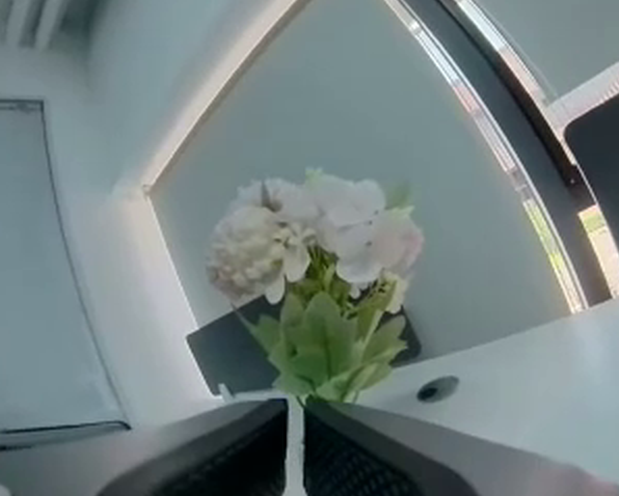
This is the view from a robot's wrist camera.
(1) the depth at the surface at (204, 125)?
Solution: 104.1 centimeters.
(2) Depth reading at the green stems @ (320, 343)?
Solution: 15.6 centimeters.
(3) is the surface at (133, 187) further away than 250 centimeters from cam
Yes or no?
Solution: No.
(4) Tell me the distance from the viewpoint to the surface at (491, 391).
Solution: 33.4 centimeters.
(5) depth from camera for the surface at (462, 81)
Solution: 60.0 centimeters.
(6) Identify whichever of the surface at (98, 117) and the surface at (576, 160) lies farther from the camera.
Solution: The surface at (98, 117).
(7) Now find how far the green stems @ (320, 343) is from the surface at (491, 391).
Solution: 30.8 centimeters.
